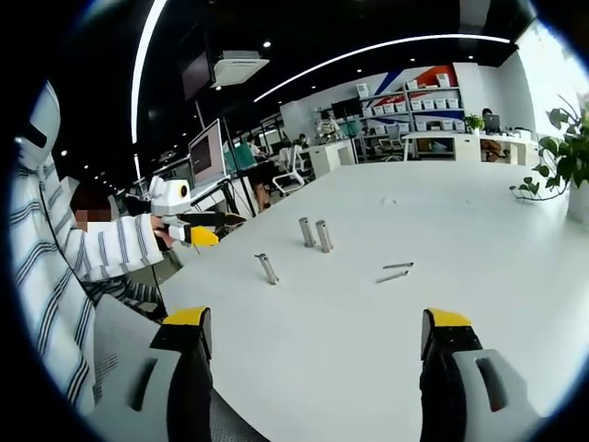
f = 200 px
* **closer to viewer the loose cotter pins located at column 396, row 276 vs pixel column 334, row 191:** the loose cotter pins located at column 396, row 276
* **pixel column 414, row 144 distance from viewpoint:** 13.3 ft
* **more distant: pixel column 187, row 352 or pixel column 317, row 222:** pixel column 317, row 222
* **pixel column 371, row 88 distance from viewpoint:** 13.5 ft
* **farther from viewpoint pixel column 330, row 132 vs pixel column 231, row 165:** pixel column 330, row 132
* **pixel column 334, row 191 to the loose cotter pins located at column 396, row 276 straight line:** 1.7 ft
